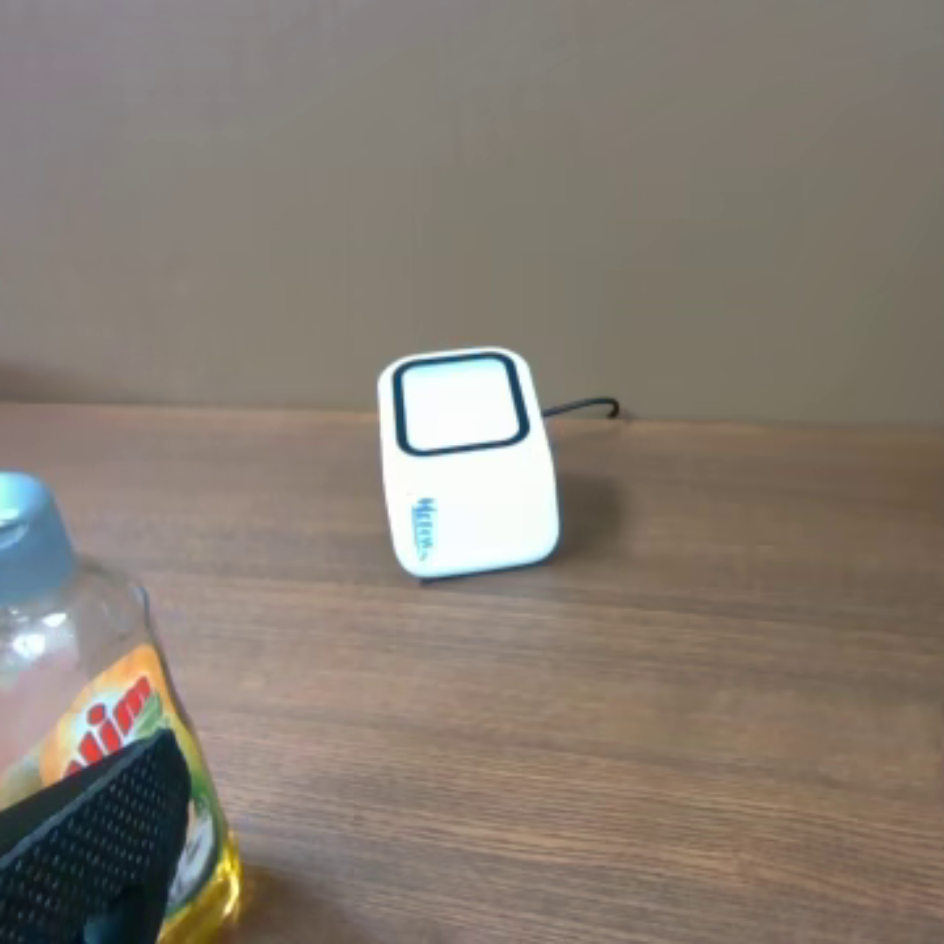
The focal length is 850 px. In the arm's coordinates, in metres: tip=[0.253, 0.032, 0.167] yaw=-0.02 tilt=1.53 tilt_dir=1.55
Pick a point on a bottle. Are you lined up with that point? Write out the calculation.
Bottle: at (48, 685)
Going straight down, the gripper lands: below the picture
Offset right in the picture ≈ -0.141 m
Offset up in the picture ≈ 0.096 m
Picture right, in the arm's axes = (cos(yaw), sin(yaw)) = (cos(-0.02), sin(-0.02)) = (1.000, -0.020)
Picture up, in the arm's axes = (-sin(yaw), cos(yaw)) = (0.020, 1.000)
Move = offset right × picture right + offset up × picture up = -0.141 × (1.000, -0.020) + 0.096 × (0.020, 1.000) = (-0.139, 0.099) m
Target = tip + move = (0.253, 0.032) + (-0.139, 0.099) = (0.114, 0.131) m
Distance to move = √((-0.139)² + 0.099²) = 0.171 m
Lined up (within 0.02 m)? 0.171 ≥ 0.02, so no
